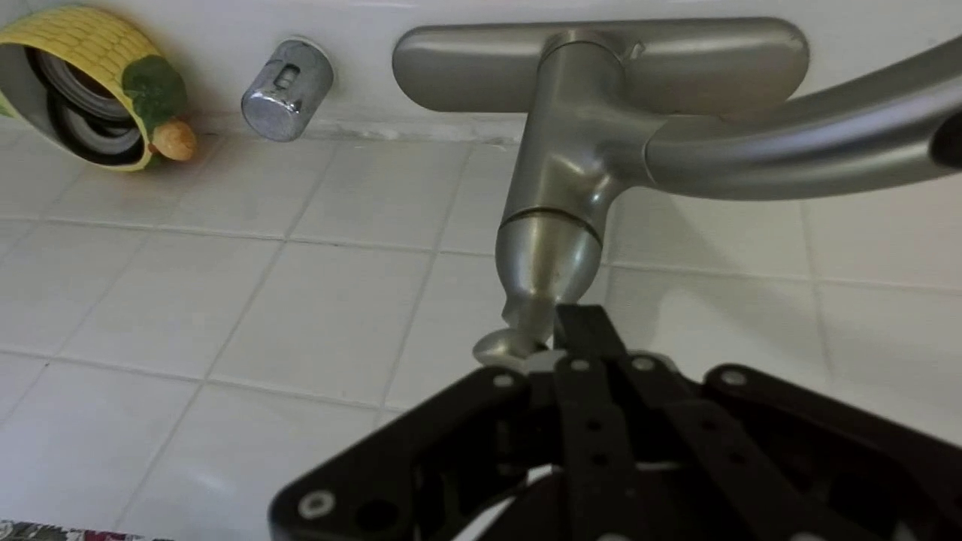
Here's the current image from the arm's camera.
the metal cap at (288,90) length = 0.075 meters
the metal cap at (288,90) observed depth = 0.361 meters
